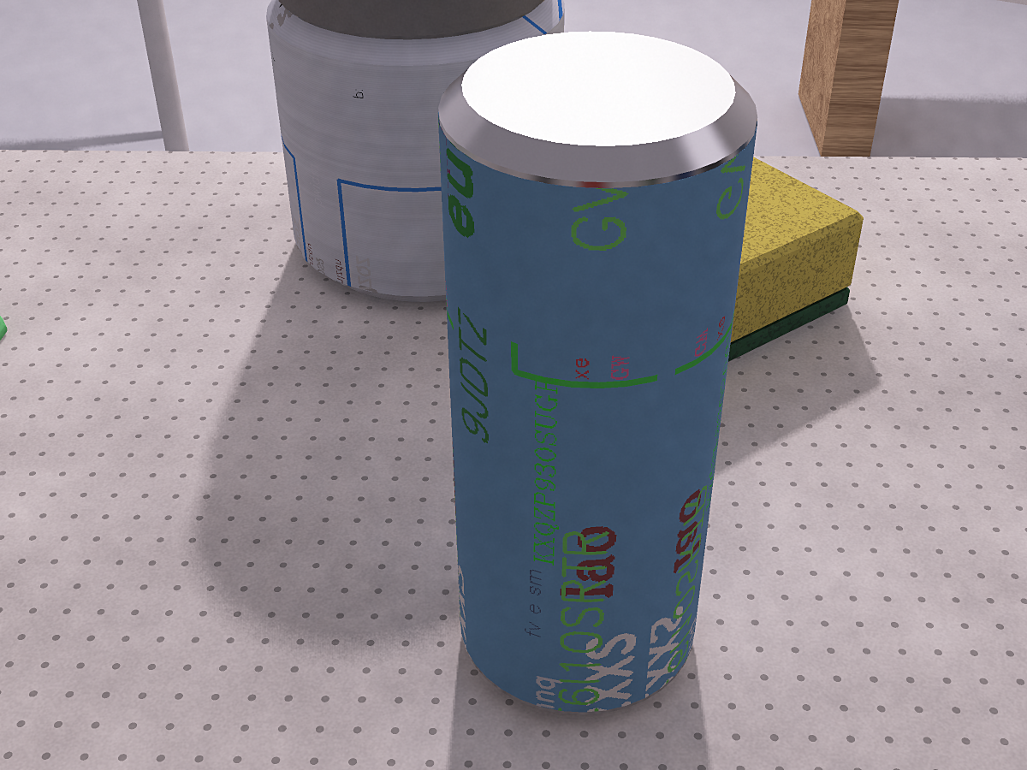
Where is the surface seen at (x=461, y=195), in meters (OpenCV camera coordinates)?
(-0.008, -0.031, 0.205)

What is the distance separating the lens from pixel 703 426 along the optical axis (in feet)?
0.758

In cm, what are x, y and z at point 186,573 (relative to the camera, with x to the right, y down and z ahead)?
(-7.9, 4.6, 30.5)

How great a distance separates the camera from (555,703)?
26.5cm

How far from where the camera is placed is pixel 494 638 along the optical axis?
263mm

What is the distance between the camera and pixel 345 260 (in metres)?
0.390

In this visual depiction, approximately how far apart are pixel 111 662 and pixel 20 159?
262mm

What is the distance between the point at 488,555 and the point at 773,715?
74mm

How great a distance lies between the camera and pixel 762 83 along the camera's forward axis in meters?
2.054

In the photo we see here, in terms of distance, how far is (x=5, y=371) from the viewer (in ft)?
1.214

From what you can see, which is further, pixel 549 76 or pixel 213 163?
pixel 213 163

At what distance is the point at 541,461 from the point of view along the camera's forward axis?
225 mm

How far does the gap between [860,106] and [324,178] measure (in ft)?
5.098

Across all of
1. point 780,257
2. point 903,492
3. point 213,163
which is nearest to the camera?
point 903,492

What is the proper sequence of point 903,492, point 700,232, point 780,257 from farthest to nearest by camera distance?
point 780,257
point 903,492
point 700,232

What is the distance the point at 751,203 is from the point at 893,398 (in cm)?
7.2

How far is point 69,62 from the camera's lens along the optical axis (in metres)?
2.131

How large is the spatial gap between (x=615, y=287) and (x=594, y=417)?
0.087 ft

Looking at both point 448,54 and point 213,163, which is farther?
point 213,163

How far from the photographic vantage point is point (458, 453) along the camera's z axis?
0.803ft

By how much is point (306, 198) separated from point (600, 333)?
0.666 feet

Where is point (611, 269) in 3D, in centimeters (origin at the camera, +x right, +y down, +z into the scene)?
(1.5, -1.8, 19.9)

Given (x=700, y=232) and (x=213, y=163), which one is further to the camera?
(x=213, y=163)
